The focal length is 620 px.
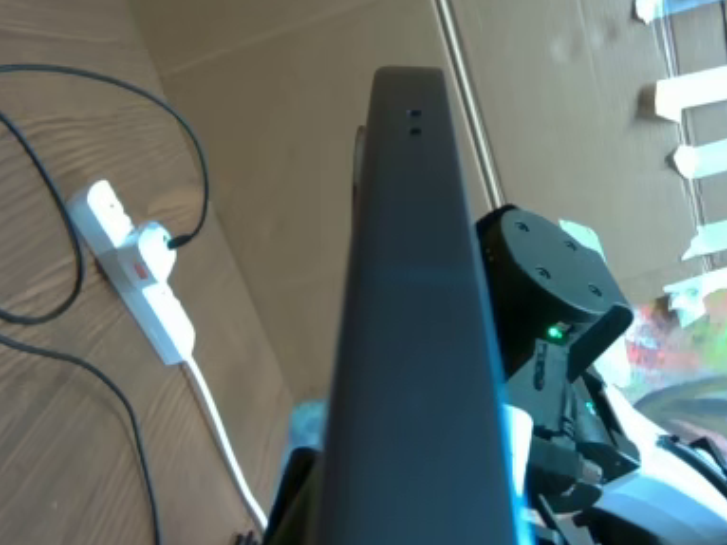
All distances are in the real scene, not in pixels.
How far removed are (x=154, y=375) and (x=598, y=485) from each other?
18.45 inches

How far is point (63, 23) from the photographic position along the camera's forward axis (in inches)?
26.54

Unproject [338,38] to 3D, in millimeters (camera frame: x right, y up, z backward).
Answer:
(-37, 345, -909)

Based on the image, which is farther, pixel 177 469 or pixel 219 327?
pixel 219 327

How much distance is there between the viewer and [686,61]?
91.6cm

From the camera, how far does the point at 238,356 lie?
886mm

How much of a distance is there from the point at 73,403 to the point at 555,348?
0.401 metres

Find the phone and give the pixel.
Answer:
[420, 310]

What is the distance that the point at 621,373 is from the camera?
1.089 metres

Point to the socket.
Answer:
(145,276)

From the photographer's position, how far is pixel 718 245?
3.315 feet

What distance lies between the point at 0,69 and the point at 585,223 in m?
0.825

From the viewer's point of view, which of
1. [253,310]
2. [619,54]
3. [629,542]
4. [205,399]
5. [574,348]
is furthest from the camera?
[253,310]

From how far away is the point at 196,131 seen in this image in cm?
95.2

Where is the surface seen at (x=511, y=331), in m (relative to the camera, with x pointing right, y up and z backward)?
(0.056, -0.022, -0.236)

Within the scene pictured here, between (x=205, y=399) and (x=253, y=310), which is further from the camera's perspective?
(x=253, y=310)

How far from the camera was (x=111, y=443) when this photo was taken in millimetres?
523

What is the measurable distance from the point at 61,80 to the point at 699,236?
947 mm

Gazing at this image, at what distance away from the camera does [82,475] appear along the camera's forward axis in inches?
18.66
